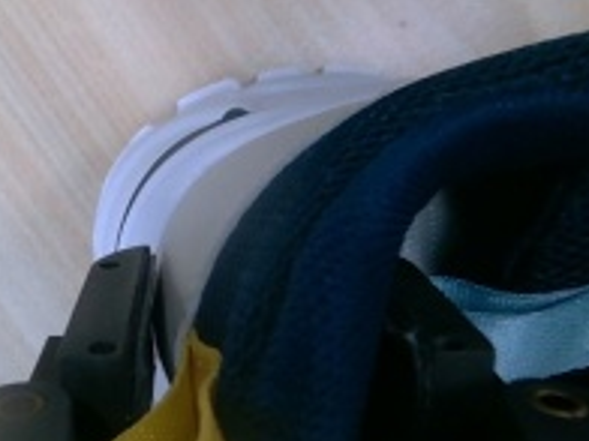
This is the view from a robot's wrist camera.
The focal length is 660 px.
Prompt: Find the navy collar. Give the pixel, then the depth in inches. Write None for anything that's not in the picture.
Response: (320, 352), 2.8 inches

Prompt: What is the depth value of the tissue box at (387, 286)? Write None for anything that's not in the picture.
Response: None

